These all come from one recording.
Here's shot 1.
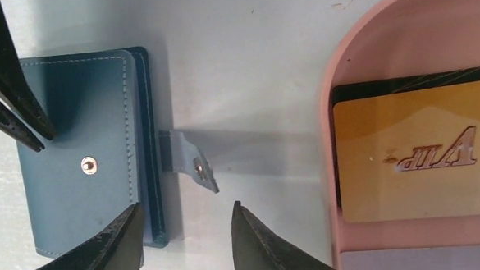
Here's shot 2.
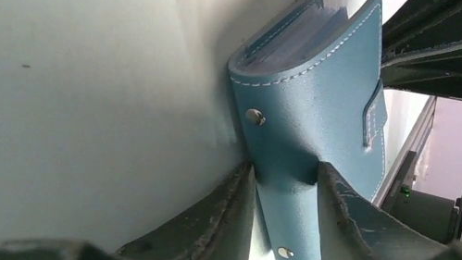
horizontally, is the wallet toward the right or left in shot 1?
Left
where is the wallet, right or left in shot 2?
Right
